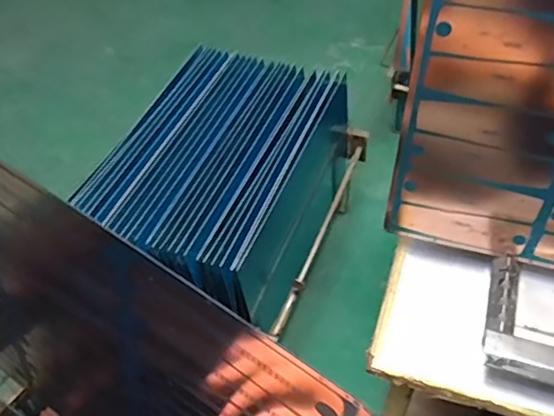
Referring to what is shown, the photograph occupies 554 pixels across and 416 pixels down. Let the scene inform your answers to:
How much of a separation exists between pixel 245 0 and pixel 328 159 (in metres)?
0.868

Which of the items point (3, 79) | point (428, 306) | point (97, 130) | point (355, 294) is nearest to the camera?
point (428, 306)

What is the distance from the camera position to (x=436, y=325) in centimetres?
57.8

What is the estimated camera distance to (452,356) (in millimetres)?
553

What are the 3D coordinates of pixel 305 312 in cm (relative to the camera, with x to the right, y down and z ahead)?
(6.1, 22.3, 119.7)

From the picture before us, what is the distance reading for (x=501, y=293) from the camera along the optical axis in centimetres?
56.3

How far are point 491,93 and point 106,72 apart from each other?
137.4 centimetres

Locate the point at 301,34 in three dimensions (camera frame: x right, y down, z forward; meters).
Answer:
(0.077, -0.551, 1.781)

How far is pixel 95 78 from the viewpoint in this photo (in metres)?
1.663

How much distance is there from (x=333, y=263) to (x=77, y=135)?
790 millimetres

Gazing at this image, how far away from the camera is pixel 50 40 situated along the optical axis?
1.797m

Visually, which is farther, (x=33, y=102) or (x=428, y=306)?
(x=33, y=102)

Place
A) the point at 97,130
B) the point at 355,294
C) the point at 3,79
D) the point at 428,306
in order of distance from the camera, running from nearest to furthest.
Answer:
the point at 428,306 < the point at 355,294 < the point at 97,130 < the point at 3,79

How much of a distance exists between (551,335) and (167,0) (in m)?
1.622

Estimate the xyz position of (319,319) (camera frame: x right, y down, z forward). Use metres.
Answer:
(0.091, 0.238, 1.196)

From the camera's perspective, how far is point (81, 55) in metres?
1.754

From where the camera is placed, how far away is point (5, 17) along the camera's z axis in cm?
183.2

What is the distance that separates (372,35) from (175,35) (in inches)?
24.86

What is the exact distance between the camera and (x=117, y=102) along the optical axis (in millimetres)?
1576

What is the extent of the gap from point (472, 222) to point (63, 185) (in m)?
1.122

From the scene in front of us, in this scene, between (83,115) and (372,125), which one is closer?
(372,125)

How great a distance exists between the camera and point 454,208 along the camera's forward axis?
0.582 m
